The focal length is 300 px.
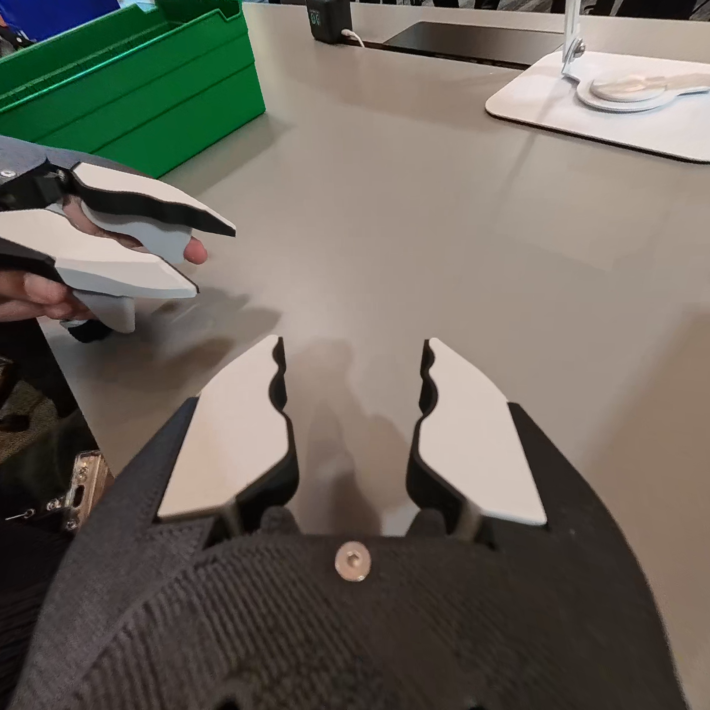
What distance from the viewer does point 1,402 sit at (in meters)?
1.02

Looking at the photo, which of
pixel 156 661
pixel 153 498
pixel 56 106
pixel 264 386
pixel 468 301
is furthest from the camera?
pixel 56 106

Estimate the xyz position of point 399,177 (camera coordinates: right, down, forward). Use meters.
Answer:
(0.044, -0.176, 0.296)

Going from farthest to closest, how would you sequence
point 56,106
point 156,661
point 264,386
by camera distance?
1. point 56,106
2. point 264,386
3. point 156,661

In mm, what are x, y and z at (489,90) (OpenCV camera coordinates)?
(160, -315, 355)

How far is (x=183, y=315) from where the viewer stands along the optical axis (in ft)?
0.81

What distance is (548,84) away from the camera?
33.3 cm

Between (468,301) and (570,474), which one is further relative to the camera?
(468,301)

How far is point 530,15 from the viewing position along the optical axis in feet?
1.47

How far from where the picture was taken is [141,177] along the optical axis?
0.19 metres

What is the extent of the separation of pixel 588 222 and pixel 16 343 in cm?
95.0

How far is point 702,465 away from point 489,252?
17.2 cm

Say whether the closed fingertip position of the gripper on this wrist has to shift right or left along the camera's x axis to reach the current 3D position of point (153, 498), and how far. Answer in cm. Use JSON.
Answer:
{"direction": "left", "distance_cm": 4.2}

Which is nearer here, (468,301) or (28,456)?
(468,301)

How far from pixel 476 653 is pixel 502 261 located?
9.22 inches

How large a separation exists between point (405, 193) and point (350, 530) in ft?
0.92

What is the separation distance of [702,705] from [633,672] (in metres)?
0.14

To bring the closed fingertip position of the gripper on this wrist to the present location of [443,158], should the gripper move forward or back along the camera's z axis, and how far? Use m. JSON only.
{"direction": "forward", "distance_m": 0.155}

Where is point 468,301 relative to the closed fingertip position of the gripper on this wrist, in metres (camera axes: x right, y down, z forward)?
(0.081, -0.031, 0.065)

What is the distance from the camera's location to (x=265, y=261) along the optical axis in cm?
26.3

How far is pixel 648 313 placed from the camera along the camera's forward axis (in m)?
0.19

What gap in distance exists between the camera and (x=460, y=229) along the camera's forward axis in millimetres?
247

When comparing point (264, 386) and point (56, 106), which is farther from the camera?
point (56, 106)

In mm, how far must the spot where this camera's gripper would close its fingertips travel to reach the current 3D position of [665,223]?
255

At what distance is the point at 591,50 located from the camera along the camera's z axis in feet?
1.20

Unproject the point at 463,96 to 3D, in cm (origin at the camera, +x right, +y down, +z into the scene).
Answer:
(13.0, -30.9, 35.6)

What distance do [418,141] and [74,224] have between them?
31.8cm
